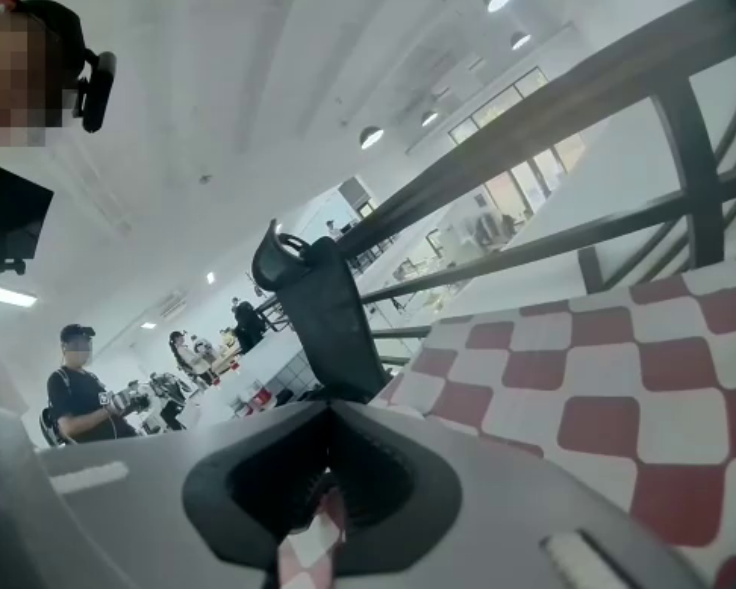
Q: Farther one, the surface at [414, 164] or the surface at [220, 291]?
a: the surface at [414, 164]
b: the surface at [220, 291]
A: a
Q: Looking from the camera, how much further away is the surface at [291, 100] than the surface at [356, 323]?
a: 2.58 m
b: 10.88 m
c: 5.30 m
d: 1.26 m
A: a
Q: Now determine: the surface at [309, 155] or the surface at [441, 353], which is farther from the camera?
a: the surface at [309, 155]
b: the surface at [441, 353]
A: a
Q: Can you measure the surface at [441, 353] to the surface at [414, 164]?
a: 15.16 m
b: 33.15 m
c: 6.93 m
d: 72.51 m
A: c
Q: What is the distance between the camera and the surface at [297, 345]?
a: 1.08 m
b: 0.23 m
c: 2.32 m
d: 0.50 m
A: a
